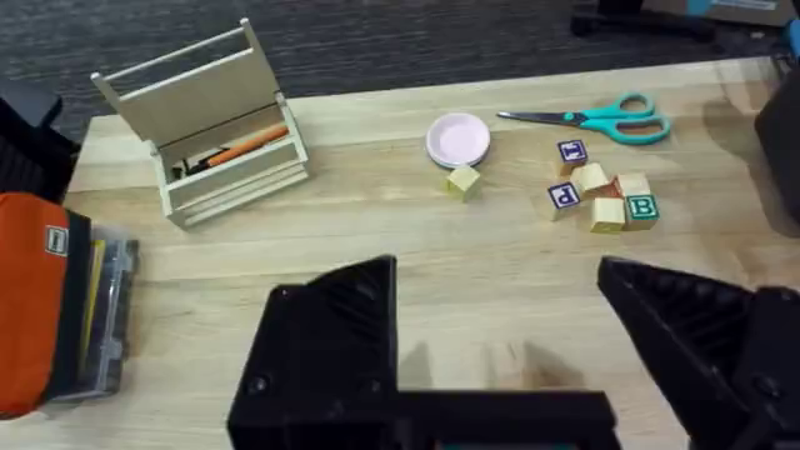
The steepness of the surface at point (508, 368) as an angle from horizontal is 2°.
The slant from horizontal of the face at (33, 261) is 66°.
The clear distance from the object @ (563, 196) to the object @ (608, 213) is 0.016 m.
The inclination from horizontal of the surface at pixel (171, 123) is 82°.
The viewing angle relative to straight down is 27°.
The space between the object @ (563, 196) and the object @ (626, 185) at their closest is 0.045 m.
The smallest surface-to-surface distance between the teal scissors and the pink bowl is 0.024 m.
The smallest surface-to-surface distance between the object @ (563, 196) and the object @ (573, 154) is 0.028 m.
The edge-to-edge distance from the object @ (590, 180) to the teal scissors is 0.060 m.
